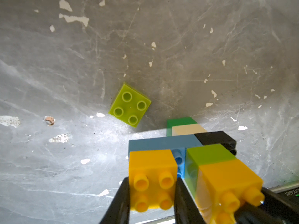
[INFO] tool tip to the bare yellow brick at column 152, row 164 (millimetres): 21
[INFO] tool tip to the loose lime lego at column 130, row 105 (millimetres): 68
